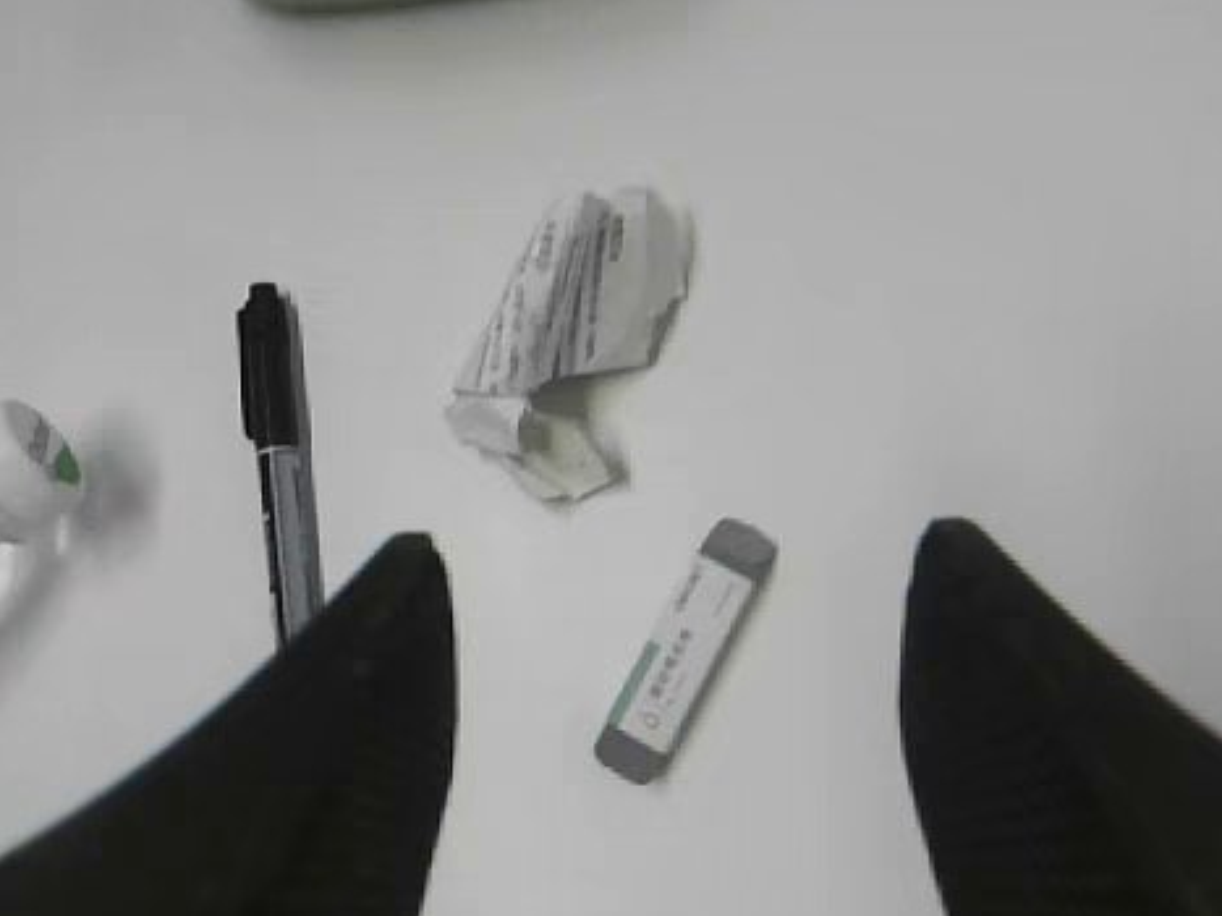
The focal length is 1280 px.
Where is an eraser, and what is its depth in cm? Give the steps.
Pixel: (668, 681)
Opposite edges: (618, 774), (750, 527)
Span in the image = sqrt((750 - 618)^2 + (774 - 527)^2) = 280 px
Real span: about 6.4 cm
Distance from the camera = focal length * real span / span in the image = 1280 * 6.4 / 280 = 29.3 cm
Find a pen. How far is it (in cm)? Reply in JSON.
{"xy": [273, 388], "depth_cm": 33.5}
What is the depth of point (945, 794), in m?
0.107
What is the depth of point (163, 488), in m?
0.337
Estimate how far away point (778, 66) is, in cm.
36.2
